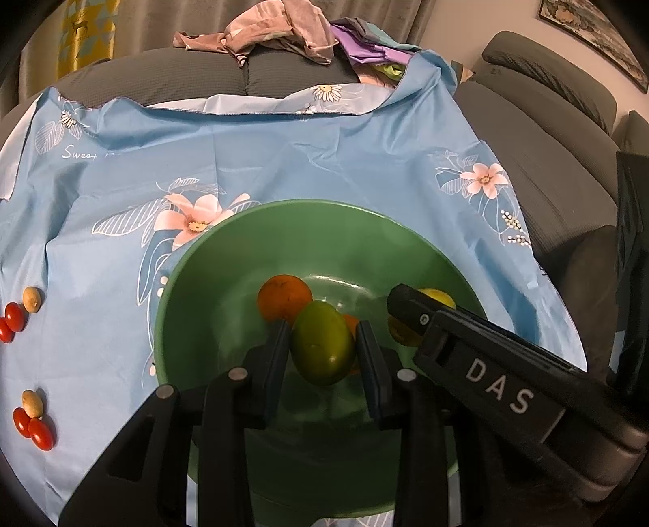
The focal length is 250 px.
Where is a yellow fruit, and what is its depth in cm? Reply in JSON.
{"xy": [323, 352], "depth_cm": 10.3}
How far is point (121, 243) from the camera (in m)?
0.185
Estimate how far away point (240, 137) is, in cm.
39.6
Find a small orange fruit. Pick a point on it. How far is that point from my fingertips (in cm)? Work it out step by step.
Where the fingertips would meet: at (324, 330), depth ≈ 13.1 cm
Small orange fruit: at (284, 295), depth ≈ 17.5 cm
Forward = object depth - fingertip depth = 17.5 - 13.1 = 4.4 cm
Right of the fingertips ≈ -2.9 cm
Down from the fingertips ≈ -1.4 cm
Straight-line distance = √(forward² + right² + down²) = √(4.4² + (-2.9)² + (-1.4)²) = 5.5 cm
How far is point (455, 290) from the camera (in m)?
0.173
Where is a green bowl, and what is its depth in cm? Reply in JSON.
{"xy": [321, 460], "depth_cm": 12.6}
